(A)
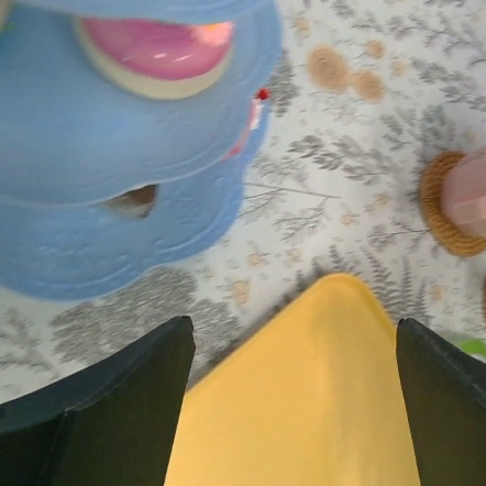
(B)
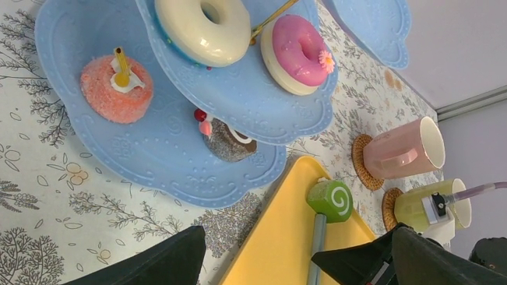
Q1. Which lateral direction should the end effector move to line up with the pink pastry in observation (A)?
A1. Left

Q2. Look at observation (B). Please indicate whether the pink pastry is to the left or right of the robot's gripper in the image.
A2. Left

